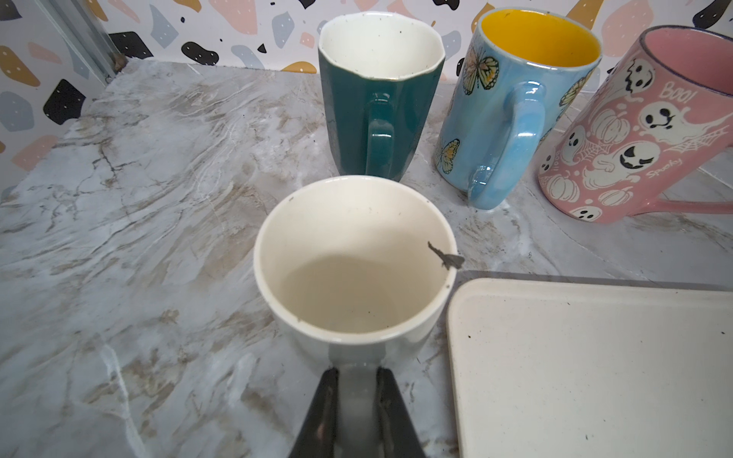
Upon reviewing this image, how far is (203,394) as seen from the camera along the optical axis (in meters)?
0.166

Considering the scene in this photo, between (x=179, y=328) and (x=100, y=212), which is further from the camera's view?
(x=100, y=212)

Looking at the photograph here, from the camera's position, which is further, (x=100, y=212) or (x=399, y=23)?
(x=100, y=212)

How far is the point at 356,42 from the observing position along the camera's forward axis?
19.3cm

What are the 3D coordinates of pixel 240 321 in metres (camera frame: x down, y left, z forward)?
(0.056, 0.089, 0.189)

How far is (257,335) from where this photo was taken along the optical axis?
18.5 centimetres

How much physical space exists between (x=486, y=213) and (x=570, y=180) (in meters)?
0.072

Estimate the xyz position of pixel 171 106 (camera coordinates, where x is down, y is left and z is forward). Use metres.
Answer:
(-0.150, 0.228, 0.307)

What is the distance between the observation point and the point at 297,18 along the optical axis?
33.2 cm

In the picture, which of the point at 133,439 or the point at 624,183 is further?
the point at 624,183

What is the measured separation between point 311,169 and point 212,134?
122mm

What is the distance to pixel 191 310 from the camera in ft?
0.629

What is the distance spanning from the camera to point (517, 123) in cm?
15.7

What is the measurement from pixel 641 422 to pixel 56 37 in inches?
26.54

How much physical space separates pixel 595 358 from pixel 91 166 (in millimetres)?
467

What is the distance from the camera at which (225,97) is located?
0.319 m

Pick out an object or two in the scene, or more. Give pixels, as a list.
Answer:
- grey mug [354, 302]

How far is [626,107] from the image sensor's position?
178mm
